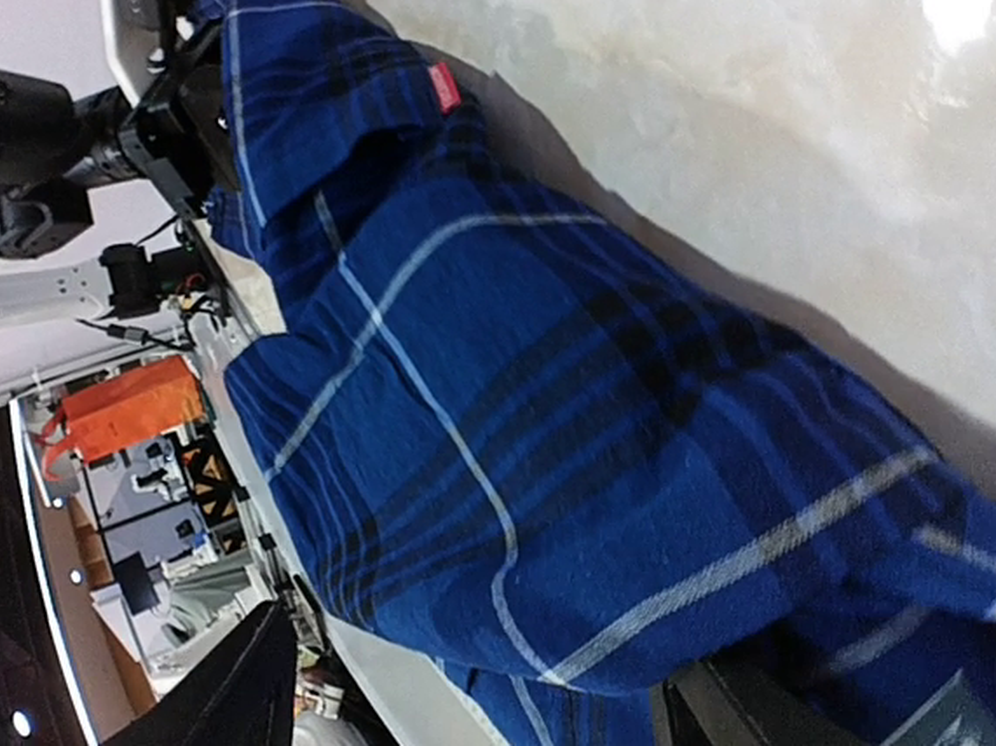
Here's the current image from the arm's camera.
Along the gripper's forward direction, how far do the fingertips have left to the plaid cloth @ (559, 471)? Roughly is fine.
5 centimetres
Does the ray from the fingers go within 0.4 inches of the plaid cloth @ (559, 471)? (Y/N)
N
